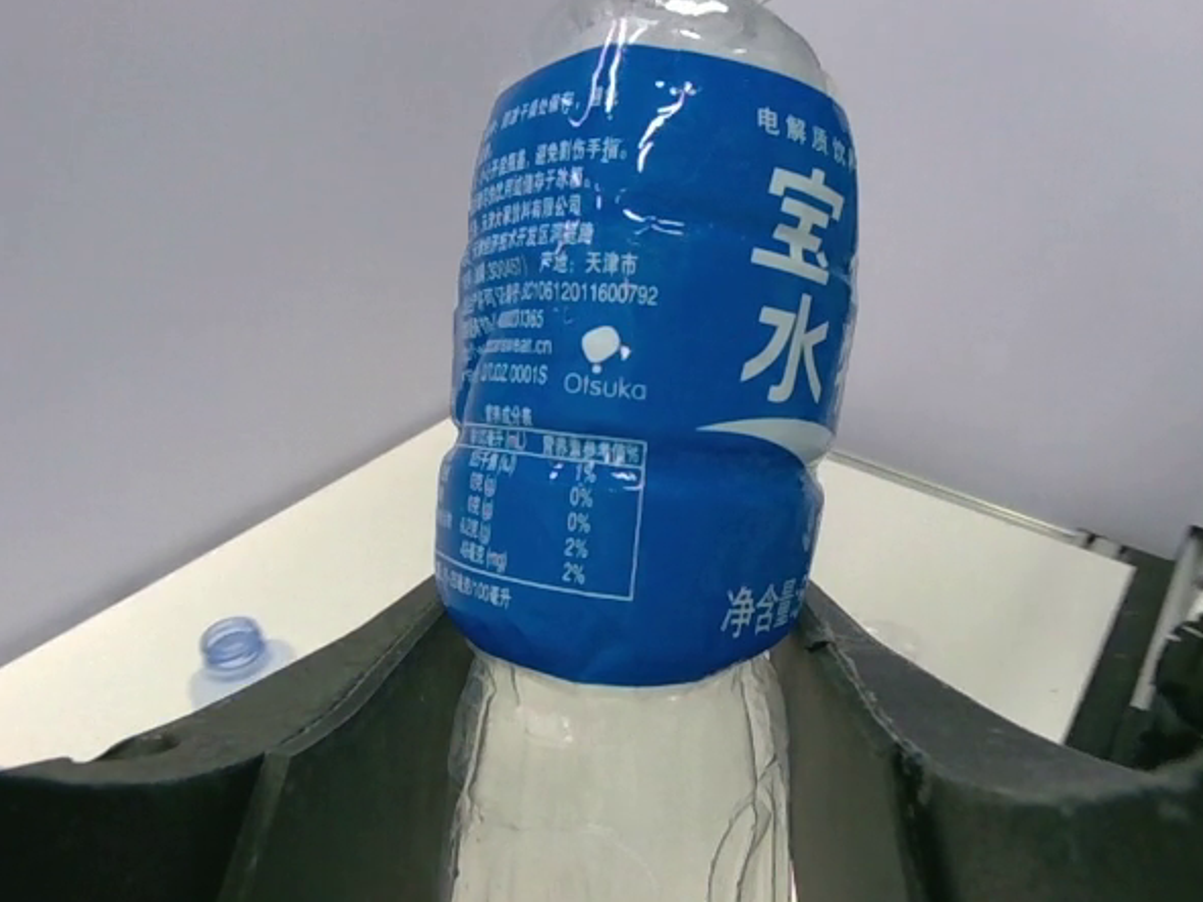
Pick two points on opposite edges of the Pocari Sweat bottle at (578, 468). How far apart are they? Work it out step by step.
True size ≈ 4.6 cm
Endpoints: (447, 456), (822, 492)
Size in pixels = √((822 − 447)² + (492 − 456)²) = 377 px
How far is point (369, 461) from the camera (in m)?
0.944
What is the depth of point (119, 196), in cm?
65.0
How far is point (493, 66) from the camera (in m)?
0.900
